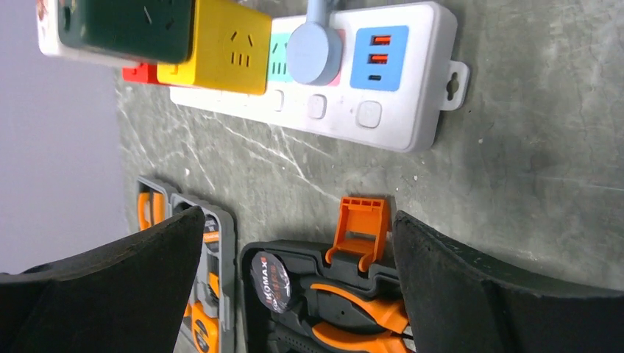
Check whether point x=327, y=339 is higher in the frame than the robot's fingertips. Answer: no
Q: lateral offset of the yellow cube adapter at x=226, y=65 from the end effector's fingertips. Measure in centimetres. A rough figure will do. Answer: left: 5 centimetres
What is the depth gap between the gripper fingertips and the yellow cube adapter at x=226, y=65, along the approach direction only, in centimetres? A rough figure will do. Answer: 12 centimetres
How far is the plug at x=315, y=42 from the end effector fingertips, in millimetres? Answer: 108 millimetres
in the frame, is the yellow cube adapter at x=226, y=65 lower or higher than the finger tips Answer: higher
